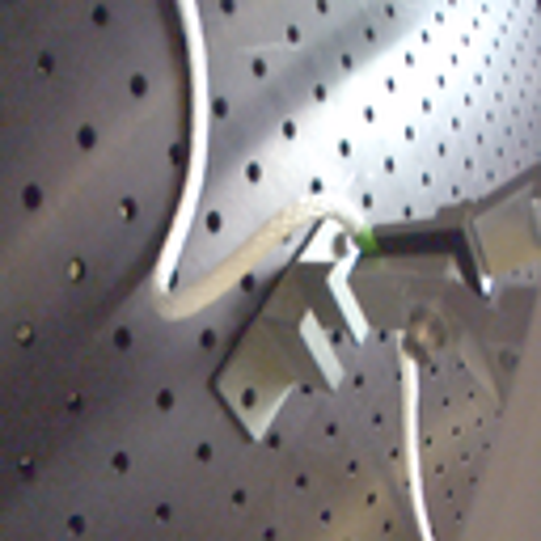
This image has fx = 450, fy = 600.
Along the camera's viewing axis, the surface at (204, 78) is 15.9 cm out.
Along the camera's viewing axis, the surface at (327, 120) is 20.4 cm out.
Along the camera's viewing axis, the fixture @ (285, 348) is 17.8 cm out.
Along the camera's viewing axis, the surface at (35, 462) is 13.2 cm out.
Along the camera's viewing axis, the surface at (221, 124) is 17.1 cm out.
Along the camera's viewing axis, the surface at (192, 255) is 16.6 cm out.
